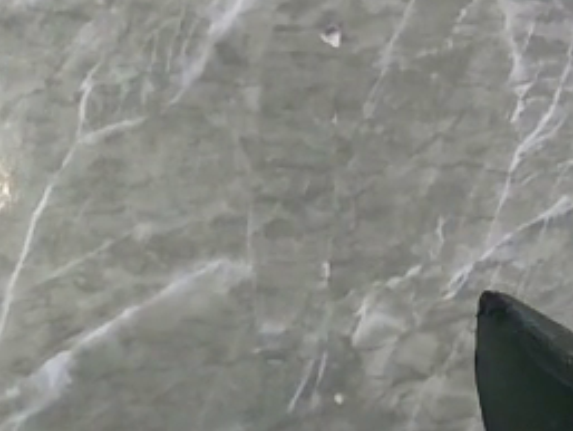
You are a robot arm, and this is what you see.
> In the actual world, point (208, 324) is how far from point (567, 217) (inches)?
Best guess: 7.1 inches.
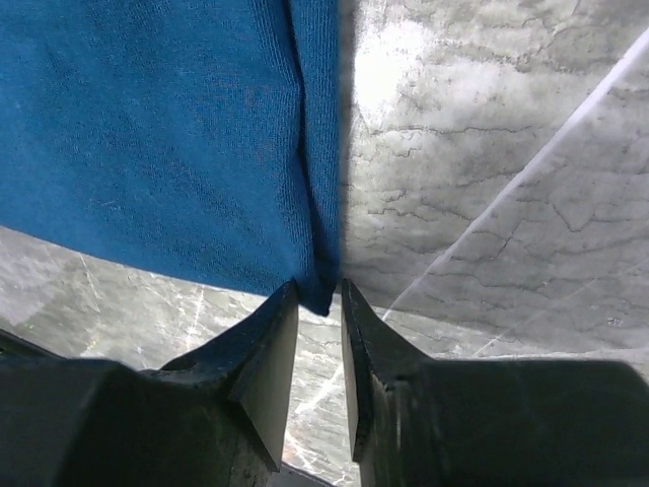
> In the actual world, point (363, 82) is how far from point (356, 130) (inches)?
Best guess: 0.5 inches.
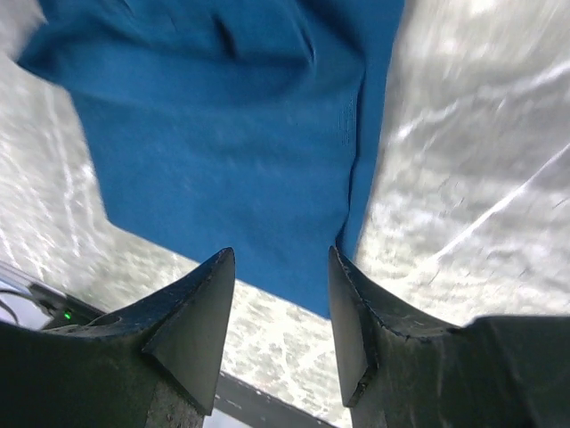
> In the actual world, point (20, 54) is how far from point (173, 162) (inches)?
Best guess: 3.9 inches.
